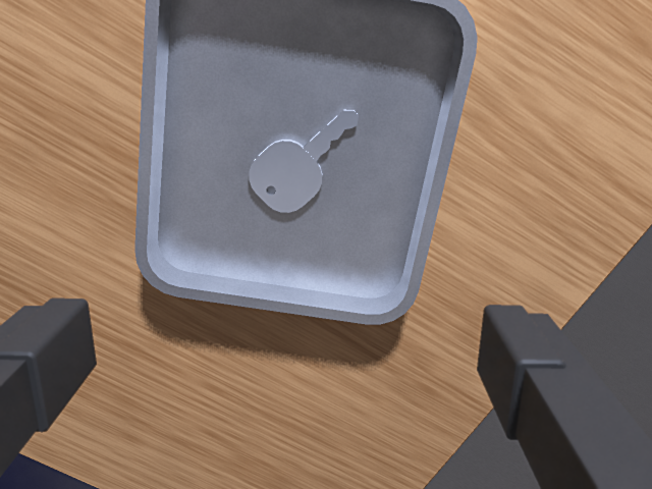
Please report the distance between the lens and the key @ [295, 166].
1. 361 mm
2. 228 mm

2

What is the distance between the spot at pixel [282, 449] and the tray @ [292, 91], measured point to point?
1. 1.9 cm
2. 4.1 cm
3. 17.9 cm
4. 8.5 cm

3

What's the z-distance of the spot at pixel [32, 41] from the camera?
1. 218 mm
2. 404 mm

1

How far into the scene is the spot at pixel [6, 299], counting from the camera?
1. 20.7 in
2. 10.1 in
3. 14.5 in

2

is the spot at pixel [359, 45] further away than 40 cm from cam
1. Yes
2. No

2

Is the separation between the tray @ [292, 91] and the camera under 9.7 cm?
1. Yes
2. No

2

